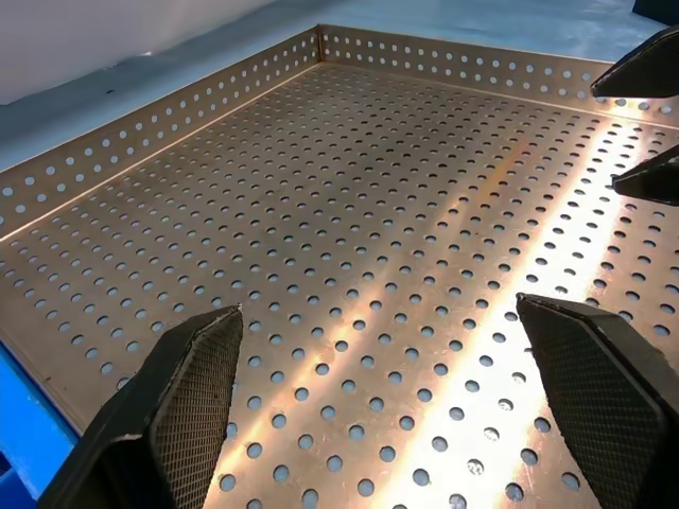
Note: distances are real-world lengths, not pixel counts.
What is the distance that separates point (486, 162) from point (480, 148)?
20 mm

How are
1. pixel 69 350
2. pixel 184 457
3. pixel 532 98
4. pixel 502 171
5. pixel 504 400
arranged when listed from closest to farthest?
pixel 184 457
pixel 504 400
pixel 69 350
pixel 502 171
pixel 532 98

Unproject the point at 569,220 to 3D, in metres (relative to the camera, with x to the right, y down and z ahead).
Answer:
(0.149, -0.025, 0.274)

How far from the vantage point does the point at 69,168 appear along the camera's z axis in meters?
0.337

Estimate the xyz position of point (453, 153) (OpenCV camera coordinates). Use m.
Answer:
(0.089, -0.084, 0.335)

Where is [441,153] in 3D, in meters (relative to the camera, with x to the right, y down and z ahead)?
(0.080, -0.084, 0.336)

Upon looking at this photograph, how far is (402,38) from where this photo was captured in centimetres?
44.0

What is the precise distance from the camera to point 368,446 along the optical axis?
7.15 inches

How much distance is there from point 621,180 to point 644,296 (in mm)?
105

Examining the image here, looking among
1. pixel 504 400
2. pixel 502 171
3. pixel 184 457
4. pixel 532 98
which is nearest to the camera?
pixel 184 457

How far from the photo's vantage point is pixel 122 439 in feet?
0.189

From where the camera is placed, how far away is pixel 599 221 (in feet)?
0.881

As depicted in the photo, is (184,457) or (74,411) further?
(74,411)

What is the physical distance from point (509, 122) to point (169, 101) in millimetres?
309

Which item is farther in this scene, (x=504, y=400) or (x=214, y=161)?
(x=214, y=161)

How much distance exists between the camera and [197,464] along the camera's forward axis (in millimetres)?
72

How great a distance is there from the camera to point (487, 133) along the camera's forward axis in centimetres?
35.5

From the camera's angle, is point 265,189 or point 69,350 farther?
point 265,189

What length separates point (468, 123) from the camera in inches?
14.50

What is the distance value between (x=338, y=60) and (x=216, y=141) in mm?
196

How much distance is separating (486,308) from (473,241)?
0.167ft

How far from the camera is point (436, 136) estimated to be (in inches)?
13.99

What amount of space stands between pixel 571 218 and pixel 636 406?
240 mm
